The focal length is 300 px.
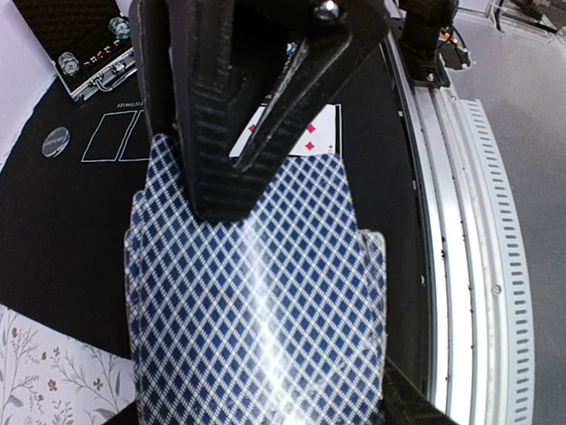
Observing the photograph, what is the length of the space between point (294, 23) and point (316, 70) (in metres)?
0.015

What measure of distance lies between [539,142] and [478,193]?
18.1 cm

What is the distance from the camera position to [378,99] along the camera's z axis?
0.375 m

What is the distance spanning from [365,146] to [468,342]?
247 millimetres

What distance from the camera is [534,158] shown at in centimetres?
32.5

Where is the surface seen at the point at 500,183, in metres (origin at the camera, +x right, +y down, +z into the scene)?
(0.280, -0.032, 0.313)

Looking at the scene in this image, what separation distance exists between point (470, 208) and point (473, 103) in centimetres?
18.8

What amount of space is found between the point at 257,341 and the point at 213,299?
1.4 centimetres

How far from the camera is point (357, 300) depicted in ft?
0.236

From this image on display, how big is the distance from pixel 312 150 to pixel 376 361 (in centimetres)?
30.3

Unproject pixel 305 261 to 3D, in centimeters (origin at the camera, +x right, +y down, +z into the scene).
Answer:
(0.6, 1.3, 7.3)

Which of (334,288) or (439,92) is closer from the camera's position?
(334,288)

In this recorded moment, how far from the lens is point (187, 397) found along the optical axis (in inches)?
2.16

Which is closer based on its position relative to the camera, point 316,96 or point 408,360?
point 316,96

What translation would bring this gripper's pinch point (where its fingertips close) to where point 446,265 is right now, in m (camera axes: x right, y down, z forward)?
(0.174, 0.007, 0.188)

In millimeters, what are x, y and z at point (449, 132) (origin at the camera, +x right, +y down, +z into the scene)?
(227, -102, 352)

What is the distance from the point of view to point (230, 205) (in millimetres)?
73

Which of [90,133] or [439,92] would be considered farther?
[90,133]

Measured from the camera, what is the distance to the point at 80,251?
32.3 centimetres

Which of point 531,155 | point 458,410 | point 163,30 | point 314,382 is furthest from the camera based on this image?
point 531,155

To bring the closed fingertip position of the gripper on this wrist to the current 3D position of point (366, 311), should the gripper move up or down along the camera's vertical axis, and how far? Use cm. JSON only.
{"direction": "up", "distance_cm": 2.6}

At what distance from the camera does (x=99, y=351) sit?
0.881 ft

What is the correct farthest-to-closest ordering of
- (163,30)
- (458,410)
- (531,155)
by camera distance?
(531,155) > (458,410) > (163,30)

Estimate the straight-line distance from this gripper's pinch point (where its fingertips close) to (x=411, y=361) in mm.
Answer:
196

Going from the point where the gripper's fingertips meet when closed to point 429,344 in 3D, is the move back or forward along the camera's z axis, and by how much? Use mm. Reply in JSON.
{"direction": "forward", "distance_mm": 156}

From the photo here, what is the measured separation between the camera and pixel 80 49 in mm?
510

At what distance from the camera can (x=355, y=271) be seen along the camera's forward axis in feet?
0.246
